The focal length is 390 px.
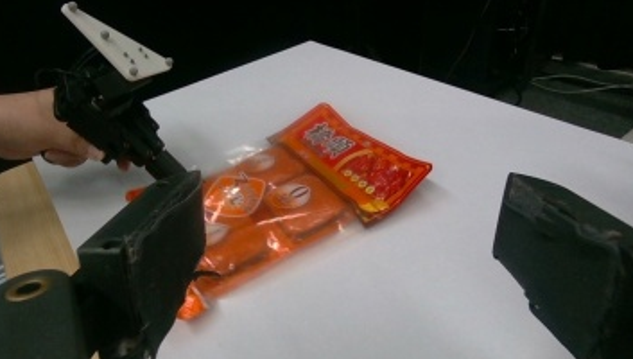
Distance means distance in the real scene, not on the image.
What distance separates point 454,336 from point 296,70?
48.6cm

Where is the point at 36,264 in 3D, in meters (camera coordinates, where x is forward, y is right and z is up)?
(0.369, -0.269, -0.082)

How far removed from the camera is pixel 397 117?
49.5 centimetres

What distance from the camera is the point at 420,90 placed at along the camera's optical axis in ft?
1.80

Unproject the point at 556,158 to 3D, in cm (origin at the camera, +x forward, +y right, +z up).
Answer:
(40.4, 24.9, 2.1)

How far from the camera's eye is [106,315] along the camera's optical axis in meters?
0.07

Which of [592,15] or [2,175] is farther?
[592,15]

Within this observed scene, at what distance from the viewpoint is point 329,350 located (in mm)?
261

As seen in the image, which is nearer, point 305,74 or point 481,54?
point 305,74

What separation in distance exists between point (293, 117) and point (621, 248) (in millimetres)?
470

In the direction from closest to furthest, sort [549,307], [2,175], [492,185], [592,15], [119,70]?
[549,307]
[119,70]
[492,185]
[2,175]
[592,15]

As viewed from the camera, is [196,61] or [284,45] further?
[284,45]

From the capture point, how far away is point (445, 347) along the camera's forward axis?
0.26 metres

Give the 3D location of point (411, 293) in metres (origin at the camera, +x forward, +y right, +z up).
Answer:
(0.291, 0.071, -0.085)

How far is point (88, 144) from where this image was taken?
0.36 meters

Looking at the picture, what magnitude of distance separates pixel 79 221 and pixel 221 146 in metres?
0.17

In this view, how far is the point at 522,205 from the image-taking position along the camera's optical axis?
8.4cm

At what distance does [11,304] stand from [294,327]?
23.7cm

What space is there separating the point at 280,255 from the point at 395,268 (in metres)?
0.09

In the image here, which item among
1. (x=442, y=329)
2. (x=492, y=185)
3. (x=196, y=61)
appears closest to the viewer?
(x=442, y=329)

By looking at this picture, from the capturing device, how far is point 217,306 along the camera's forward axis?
29.6 cm

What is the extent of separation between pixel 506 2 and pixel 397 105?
4.894 ft

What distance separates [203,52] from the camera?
1283 millimetres
